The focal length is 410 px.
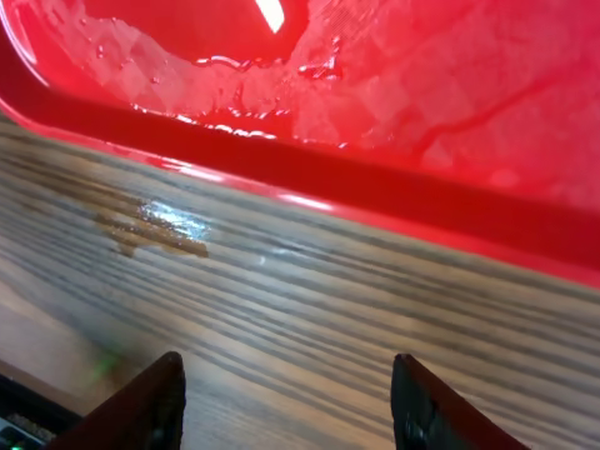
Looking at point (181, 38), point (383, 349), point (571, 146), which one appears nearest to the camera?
point (571, 146)

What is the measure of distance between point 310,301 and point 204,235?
5.4cm

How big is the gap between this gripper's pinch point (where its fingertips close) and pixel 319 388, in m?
0.100

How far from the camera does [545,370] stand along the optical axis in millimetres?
141

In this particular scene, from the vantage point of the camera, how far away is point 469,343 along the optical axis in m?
0.148

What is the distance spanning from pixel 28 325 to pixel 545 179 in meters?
0.307

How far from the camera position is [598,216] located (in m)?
0.114

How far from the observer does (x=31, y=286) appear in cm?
24.6

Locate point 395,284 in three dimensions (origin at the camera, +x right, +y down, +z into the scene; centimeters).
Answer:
(3.5, 2.2, 15.0)

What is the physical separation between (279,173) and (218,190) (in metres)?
0.038

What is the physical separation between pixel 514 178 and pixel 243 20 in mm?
96

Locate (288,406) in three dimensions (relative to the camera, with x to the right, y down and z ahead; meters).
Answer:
(-0.006, 0.090, 0.199)

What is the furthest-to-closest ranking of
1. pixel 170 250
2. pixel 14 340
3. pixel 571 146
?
pixel 14 340, pixel 170 250, pixel 571 146

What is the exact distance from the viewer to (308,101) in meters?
0.132

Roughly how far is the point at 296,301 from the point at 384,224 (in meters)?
0.064

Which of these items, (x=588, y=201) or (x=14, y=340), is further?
(x=14, y=340)

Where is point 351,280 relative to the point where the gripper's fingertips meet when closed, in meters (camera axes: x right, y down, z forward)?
(0.023, -0.013, 0.061)

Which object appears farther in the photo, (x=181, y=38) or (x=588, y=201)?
(x=181, y=38)

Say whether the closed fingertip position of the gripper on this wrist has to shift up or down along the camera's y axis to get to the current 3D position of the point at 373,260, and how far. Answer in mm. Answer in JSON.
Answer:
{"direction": "up", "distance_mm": 21}

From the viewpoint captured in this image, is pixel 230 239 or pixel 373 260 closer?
pixel 373 260

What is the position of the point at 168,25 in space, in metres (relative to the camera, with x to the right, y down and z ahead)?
(-0.046, -0.070, 0.139)

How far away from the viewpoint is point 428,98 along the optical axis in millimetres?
119

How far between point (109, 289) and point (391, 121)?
0.569ft

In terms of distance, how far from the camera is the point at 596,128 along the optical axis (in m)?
0.107

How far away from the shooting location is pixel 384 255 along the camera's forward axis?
5.79 inches

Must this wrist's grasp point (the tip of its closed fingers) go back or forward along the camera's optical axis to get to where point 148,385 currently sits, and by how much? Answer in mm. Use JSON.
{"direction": "back", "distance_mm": 22}

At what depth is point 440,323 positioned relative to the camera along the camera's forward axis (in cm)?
14.9
